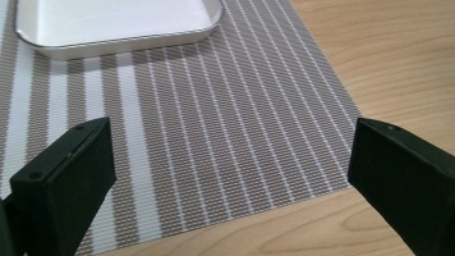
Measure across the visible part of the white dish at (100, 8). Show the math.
Real size ~ 14.9 cm
Edges: (17, 10), (223, 10)
Apparent size = 223 - 17 = 206 px
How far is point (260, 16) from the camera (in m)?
0.24
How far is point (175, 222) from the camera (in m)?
0.15
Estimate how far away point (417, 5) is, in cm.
28.0
